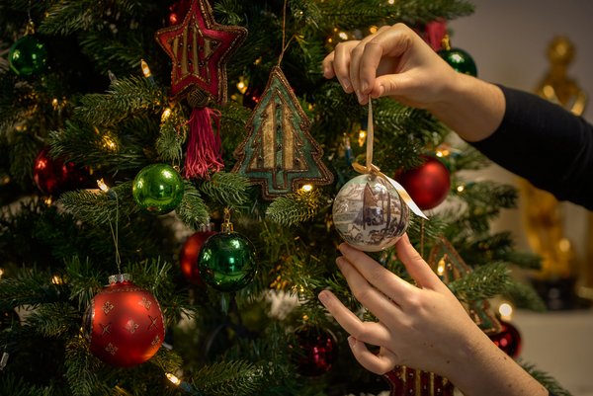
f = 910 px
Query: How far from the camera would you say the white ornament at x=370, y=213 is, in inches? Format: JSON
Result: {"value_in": 33.5}
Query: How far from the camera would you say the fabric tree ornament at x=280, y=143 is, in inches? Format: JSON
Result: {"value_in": 36.2}
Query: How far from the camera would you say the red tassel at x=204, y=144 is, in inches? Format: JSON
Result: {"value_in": 36.1}
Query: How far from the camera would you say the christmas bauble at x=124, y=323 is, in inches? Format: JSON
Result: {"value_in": 33.5}
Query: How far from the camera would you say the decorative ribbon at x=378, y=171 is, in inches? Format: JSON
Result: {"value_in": 34.7}
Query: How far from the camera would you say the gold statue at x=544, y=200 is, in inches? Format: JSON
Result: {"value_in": 87.1}
